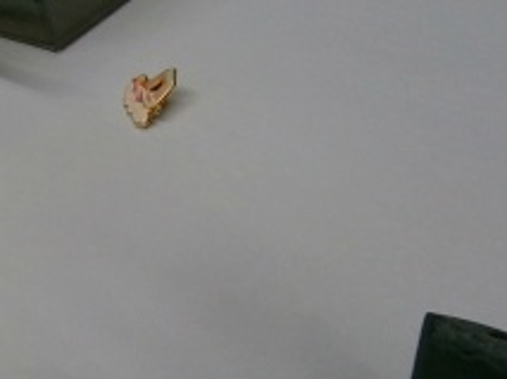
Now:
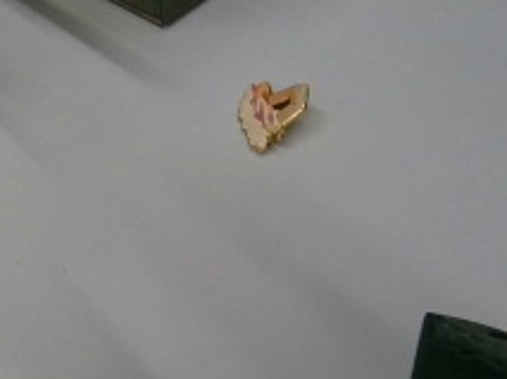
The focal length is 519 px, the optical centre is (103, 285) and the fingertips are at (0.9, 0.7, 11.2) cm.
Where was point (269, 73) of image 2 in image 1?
[146, 68]
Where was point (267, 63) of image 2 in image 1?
[146, 63]
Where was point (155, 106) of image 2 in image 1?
[54, 109]
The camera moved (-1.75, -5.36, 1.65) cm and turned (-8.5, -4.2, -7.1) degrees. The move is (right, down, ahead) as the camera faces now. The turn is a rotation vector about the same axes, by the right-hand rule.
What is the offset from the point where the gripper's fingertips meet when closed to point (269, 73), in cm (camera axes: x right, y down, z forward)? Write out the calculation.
In image 1: (146, 68)
Lens distortion: small
With the camera's turn undone = (146, 68) rotated by (8.5, 4.2, 7.1) degrees = (224, -22)
Parallax in y = -22 − 73 = -95 px
Pixels from centre = -22 − 285 = -307 px
Depth = (focal length × move down − pixels from centre × move ahead) ÷ parallax = (519 × (-5.36) − (-307) × 1.65) ÷ (-95) = (-2781.84 − (-506.55)) ÷ (-95) = -2275.29 ÷ (-95) = 24.0 cm
Right of the camera = (x − centre x) × depth ÷ focal length = (269 − 103) × 24.0 ÷ 519 = 7.7 cm
Down from the camera = (y − centre y) × depth ÷ focal length = (73 − 285) × 24.0 ÷ 519 = -9.8 cm
Offset = (right, down, depth) − fingertips = (7.7, -9.8, 24.0) − (0.9, 0.7, 11.2) = (6.8, -10.5, 12.8) cm
Between the fingers? no
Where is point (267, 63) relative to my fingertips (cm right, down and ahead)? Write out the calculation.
In image 1: (146, 63)
Lens distortion: small
With the camera's turn undone = (146, 63) rotated by (8.5, 4.2, 7.1) degrees = (224, -28)
Parallax in y = -28 − 63 = -91 px
Pixels from centre = -28 − 285 = -313 px
Depth = (focal length × move down − pixels from centre × move ahead) ÷ parallax = (519 × (-5.36) − (-313) × 1.65) ÷ (-91) = (-2781.84 − (-516.45)) ÷ (-91) = -2265.39 ÷ (-91) = 24.9 cm
Right of the camera = (x − centre x) × depth ÷ focal length = (267 − 103) × 24.9 ÷ 519 = 7.9 cm
Down from the camera = (y − centre y) × depth ÷ focal length = (63 − 285) × 24.9 ÷ 519 = -10.7 cm
Offset = (right, down, depth) − fingertips = (7.9, -10.7, 24.9) − (0.9, 0.7, 11.2) = (7.0, -11.4, 13.7) cm
Between the fingers? no
